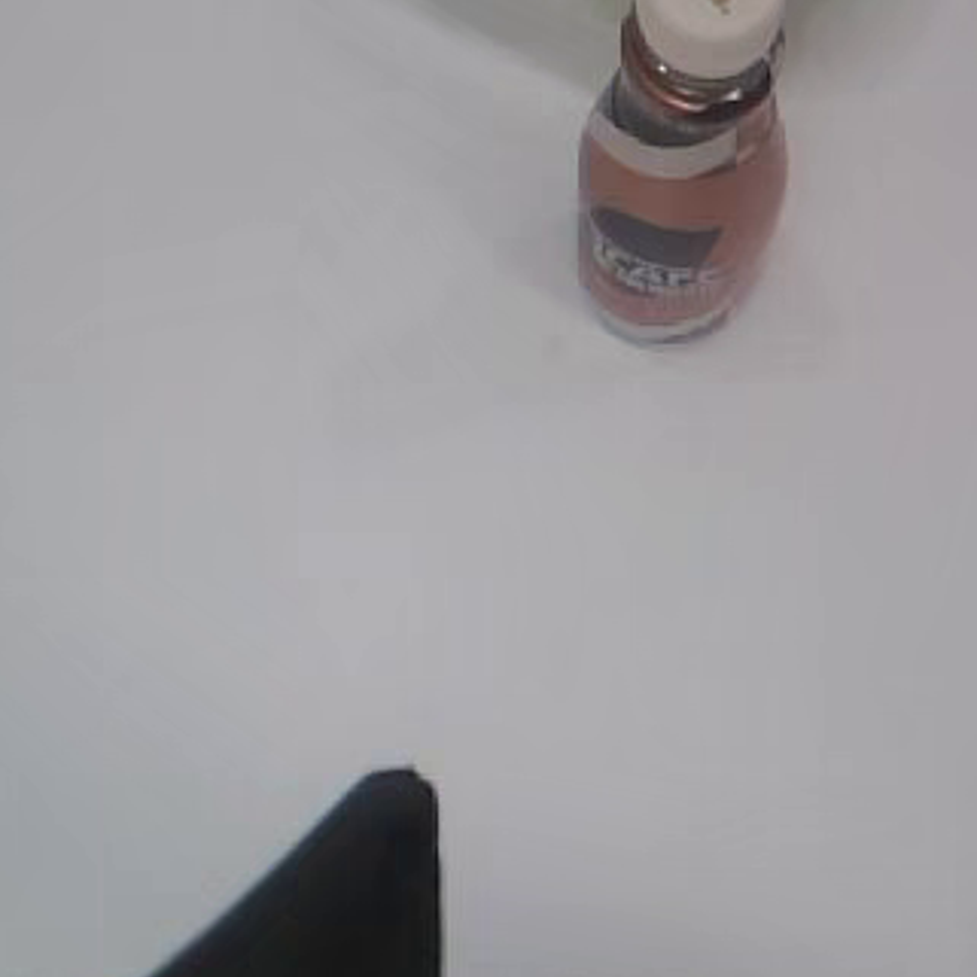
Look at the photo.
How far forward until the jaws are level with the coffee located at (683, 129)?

25.7 centimetres

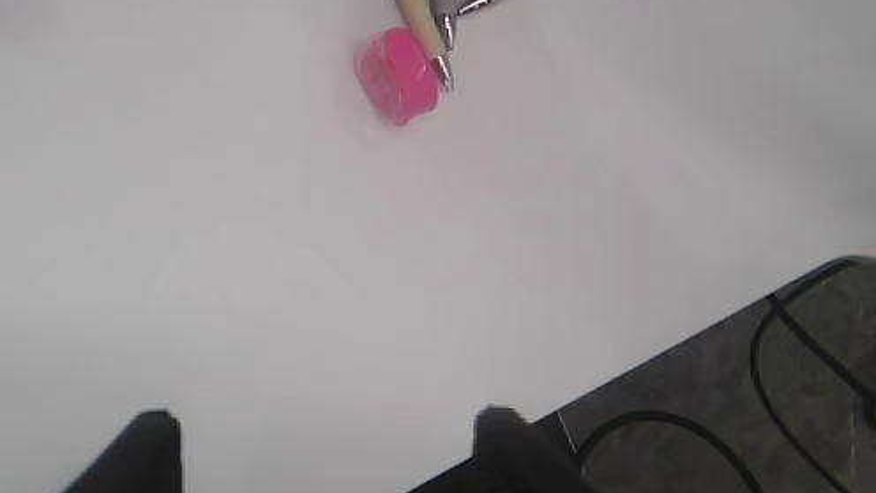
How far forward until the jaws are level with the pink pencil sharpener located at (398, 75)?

26.0 centimetres

